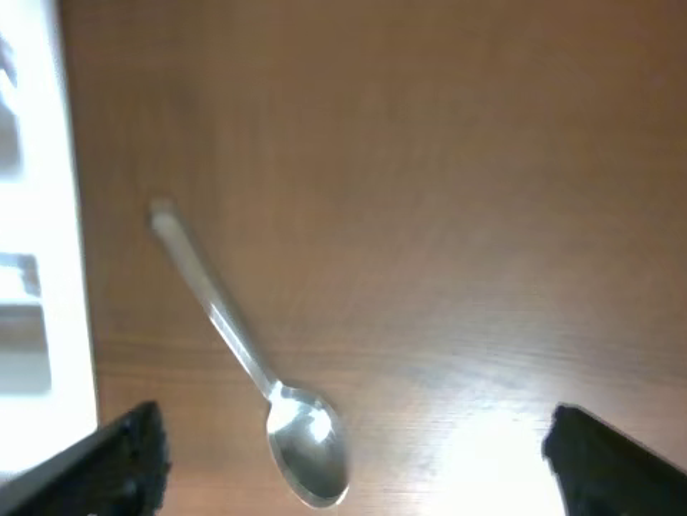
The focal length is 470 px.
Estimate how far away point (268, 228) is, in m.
0.259
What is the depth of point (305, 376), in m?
0.277
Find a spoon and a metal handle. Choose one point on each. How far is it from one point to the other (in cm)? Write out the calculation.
Spoon: at (305, 430), depth ≈ 28.5 cm
Metal handle: at (168, 227), depth ≈ 25.7 cm
Offset in the image plane ≈ 14.3 cm
Depth offset = 28.5 - 25.7 = 2.8 cm
Distance = sqrt(offset in the image plane^2 + depth offset^2) = sqrt(14.3^2 + 2.8^2) = 14.6 cm
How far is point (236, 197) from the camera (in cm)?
25.5
